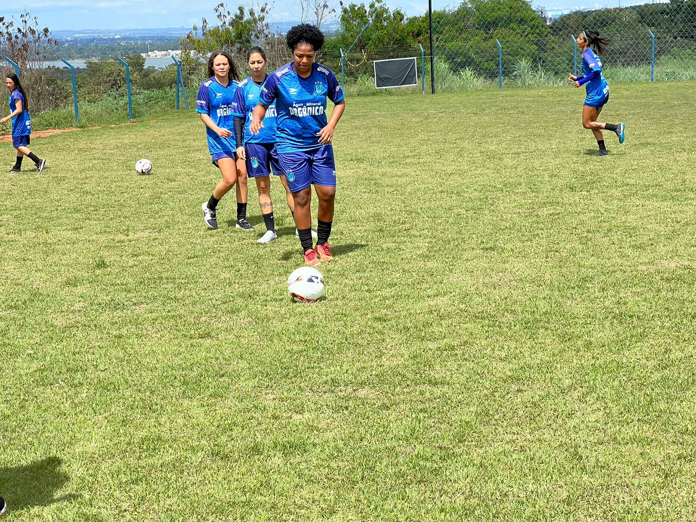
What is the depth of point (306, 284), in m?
5.930
